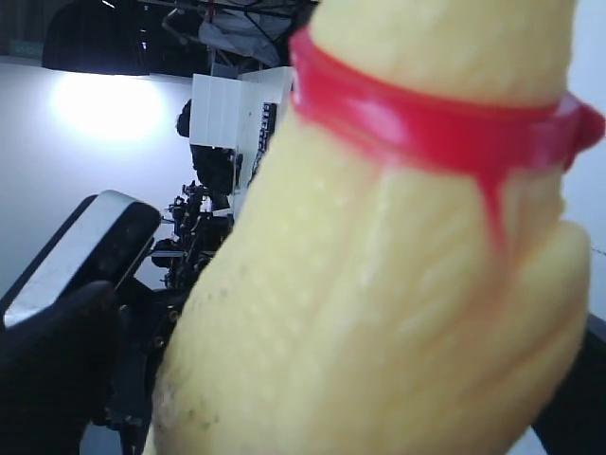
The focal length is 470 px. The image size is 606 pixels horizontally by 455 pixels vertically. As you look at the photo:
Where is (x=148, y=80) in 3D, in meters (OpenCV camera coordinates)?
(-1.334, -1.115, 4.073)

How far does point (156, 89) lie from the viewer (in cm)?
411.9

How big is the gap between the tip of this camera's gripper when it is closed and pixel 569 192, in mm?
254

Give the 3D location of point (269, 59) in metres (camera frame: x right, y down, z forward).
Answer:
(-0.338, -1.550, 4.857)

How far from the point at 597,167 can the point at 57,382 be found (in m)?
0.306

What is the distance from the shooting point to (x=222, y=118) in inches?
98.25

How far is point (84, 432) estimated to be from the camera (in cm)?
8.1

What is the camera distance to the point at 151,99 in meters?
4.096

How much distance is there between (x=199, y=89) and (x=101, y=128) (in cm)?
184.1

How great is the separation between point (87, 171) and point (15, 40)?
4.162ft

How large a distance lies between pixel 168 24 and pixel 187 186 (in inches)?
66.03

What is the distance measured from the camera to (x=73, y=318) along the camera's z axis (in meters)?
0.087

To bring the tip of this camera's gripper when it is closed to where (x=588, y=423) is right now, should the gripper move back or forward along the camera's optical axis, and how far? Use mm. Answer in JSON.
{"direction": "back", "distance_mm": 52}

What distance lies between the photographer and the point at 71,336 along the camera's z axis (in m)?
0.085

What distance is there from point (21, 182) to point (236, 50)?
2386mm

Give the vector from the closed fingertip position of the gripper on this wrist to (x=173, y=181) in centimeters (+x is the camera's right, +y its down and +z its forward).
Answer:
(-118.8, -28.5, 420.4)

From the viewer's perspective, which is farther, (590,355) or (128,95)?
(128,95)

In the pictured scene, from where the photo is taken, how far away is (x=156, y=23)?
14.833 ft

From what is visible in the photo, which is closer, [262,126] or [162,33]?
[262,126]

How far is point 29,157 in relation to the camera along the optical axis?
3.811 meters

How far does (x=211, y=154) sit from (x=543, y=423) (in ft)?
8.730

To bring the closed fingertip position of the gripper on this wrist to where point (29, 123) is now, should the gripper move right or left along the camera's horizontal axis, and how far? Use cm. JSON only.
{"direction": "left", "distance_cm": 219.3}

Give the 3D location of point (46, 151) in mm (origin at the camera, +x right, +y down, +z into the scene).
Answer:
(-2081, -469, 3843)

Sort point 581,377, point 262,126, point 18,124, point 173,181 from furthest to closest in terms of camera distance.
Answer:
point 173,181 > point 18,124 > point 262,126 > point 581,377

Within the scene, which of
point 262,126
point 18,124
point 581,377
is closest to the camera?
point 581,377

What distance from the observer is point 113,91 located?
12.956 ft

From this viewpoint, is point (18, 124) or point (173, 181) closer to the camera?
point (18, 124)
